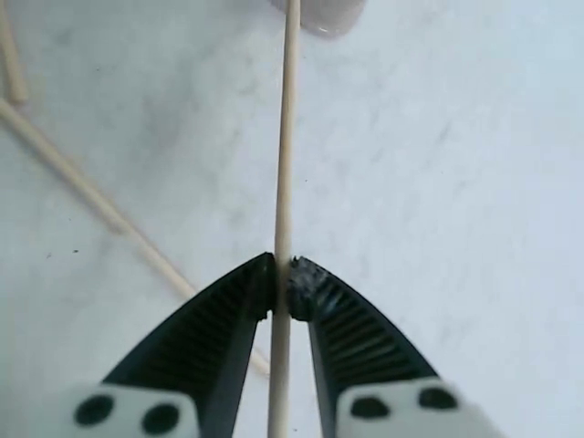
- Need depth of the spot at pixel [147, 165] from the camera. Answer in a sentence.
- The estimated depth of the spot at pixel [147, 165] from the camera is 18.7 cm.
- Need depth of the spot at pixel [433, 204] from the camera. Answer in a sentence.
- The estimated depth of the spot at pixel [433, 204] from the camera is 24.1 cm.
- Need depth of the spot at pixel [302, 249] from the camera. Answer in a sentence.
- The estimated depth of the spot at pixel [302, 249] from the camera is 20.9 cm.
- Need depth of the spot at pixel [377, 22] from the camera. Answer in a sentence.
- The estimated depth of the spot at pixel [377, 22] from the camera is 23.6 cm.
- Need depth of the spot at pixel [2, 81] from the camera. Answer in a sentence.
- The estimated depth of the spot at pixel [2, 81] from the camera is 16.8 cm.
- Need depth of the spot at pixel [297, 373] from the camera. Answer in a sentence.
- The estimated depth of the spot at pixel [297, 373] from the camera is 20.4 cm.
